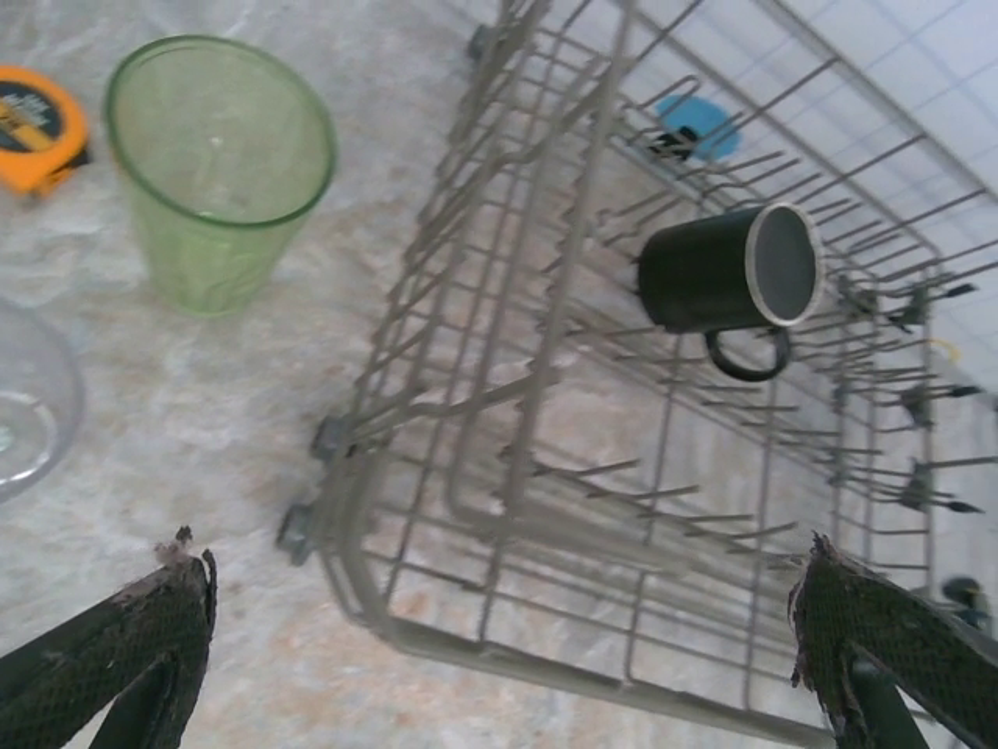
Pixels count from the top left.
Operator: What translation, in inches, carries the fingertip point onto the standing green tumbler? Express it along the camera axes: x right, y down, z forward.
Robot: (-5.1, -5.2, 7.5)
Operator: The camera defines the axes x right, y down, z forward. What's the position of the orange tape measure relative to it in inches?
Robot: (-9.3, -5.1, 12.3)
